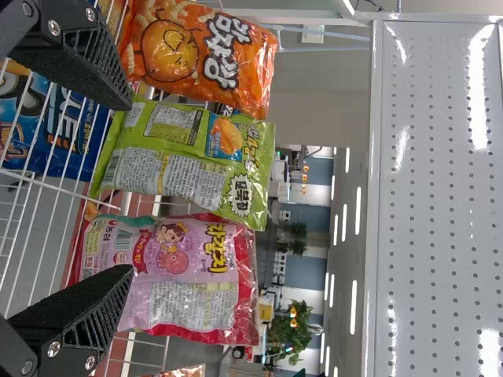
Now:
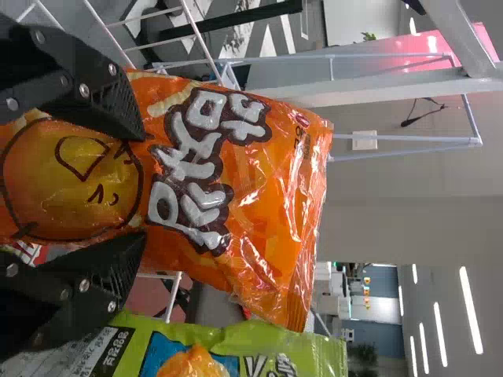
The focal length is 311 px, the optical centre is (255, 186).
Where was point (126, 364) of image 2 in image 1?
[203, 119]
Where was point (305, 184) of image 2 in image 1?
[265, 65]
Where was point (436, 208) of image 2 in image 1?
[361, 100]
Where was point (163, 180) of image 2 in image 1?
[211, 56]
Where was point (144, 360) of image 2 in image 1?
[209, 119]
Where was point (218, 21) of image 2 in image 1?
out of view
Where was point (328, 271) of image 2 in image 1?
hidden
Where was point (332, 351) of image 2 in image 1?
[269, 127]
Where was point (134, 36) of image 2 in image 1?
out of view
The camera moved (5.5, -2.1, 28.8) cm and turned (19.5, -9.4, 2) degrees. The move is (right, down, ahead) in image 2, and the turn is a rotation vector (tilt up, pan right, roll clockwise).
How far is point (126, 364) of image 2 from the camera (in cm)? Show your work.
Same point in image 1: (203, 119)
Lens distortion: small
Corrected for the turn = (203, 119) rotated by (-19.5, 9.4, -2) degrees = (255, 227)
Parallax in y = 227 - 364 = -137 px
Pixels from centre = 227 - 186 = 41 px
Depth = (focal length * move down - pixels from centre * move ahead) / parallax = (311 * (-2.1) - 41 * 28.8) / (-137) = (-653.1 - 1180.8) / (-137) = -1833.9 / (-137) = 13.4 cm
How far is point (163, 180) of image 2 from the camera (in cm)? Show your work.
Same point in image 1: (211, 56)
Lens distortion: small
Corrected for the turn = (211, 56) rotated by (-19.5, 9.4, -2) degrees = (262, 170)
Parallax in x = 262 - 163 = 99 px
Pixels from centre = 262 - 255 = 7 px
Depth = (focal length * move right - pixels from centre * move ahead) / parallax = (311 * 5.5 - 7 * 28.8) / 99 = (1710.5 - 201.6) / 99 = 1508.9 / 99 = 15.2 cm
